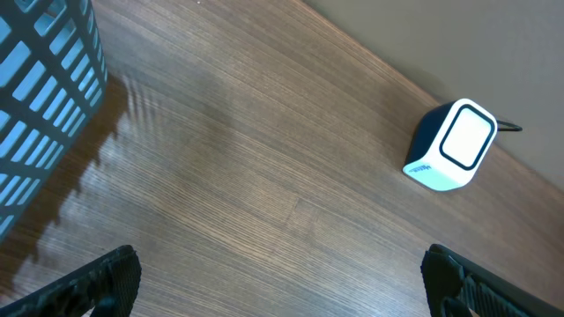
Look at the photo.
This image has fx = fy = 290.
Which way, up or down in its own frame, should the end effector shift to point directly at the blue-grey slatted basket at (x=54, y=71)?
Move up.
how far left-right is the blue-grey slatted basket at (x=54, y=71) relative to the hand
Probably 163 mm to the left.
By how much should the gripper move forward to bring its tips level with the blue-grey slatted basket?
I'd say 138 mm.
